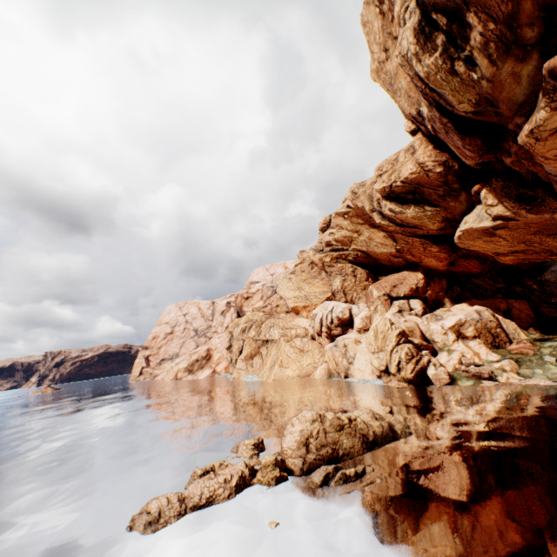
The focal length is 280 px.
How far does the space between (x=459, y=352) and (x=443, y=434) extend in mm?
20505

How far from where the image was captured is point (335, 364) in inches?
1805

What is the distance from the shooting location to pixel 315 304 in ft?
207

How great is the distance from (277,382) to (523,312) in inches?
1548

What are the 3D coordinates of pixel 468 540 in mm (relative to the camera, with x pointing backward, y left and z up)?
(-9195, -6279, -8635)

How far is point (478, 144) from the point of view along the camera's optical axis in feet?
82.9

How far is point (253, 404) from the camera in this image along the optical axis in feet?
111

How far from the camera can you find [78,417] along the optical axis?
3959cm

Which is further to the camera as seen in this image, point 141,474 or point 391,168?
point 391,168

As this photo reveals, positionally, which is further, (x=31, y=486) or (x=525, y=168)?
(x=525, y=168)

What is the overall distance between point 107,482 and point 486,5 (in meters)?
34.9

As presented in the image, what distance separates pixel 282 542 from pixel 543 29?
1043 inches

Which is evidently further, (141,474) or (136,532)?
(141,474)

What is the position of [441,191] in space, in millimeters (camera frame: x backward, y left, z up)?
(-33562, -19666, 10541)

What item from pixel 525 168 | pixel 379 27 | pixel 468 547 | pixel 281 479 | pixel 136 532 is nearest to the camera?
pixel 468 547

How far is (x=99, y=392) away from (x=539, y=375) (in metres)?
85.3

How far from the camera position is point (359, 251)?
55.2 meters

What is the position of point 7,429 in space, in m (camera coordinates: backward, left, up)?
(-37.28, 36.29, -20.21)

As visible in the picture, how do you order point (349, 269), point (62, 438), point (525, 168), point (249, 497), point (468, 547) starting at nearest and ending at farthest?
point (468, 547), point (249, 497), point (525, 168), point (62, 438), point (349, 269)

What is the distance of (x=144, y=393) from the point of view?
2210 inches

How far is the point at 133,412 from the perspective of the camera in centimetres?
3769

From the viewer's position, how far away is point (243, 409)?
31766mm

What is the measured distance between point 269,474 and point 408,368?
23.3 metres
